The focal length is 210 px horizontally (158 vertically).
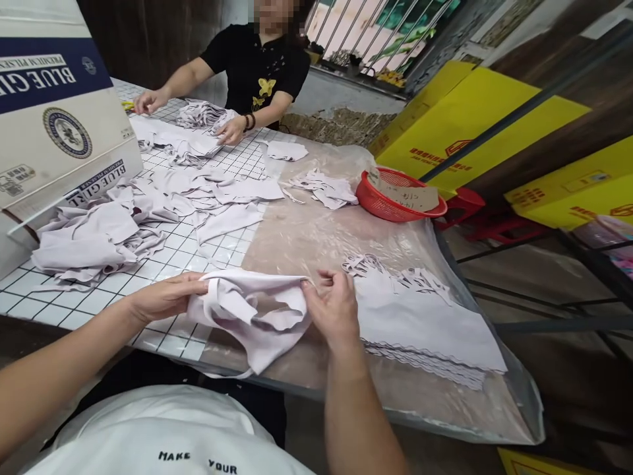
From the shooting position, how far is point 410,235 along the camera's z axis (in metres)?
0.857

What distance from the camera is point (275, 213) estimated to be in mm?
580

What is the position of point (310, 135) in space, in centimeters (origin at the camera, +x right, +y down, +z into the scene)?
(-7.2, -117.4, 189.4)

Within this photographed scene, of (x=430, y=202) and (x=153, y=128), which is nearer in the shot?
(x=153, y=128)

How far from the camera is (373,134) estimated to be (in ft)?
6.376

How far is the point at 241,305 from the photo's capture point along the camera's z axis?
0.771ft

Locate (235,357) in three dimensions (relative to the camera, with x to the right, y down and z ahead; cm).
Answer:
(-12.8, 25.6, 31.3)

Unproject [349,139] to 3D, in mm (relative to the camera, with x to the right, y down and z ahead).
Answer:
(248, -1114, 1959)

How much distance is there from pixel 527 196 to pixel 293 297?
2.545 metres

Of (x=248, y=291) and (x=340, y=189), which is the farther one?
(x=340, y=189)

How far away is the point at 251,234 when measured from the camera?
50.0 cm

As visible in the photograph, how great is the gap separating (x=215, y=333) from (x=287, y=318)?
0.128 meters

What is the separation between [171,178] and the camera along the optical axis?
478 millimetres

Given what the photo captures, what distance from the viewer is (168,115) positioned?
2.390 feet

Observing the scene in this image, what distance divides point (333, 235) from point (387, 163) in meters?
1.372

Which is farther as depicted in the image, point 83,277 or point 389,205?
point 389,205

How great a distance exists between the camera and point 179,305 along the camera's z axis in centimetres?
23.3

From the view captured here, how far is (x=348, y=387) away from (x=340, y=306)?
121mm

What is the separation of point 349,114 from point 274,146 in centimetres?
126.5

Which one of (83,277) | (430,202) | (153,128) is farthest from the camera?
(430,202)

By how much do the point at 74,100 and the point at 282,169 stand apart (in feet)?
1.920

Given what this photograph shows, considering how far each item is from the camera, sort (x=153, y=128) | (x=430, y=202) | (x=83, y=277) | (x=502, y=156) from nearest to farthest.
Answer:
(x=83, y=277), (x=153, y=128), (x=430, y=202), (x=502, y=156)

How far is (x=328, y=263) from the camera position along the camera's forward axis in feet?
1.804
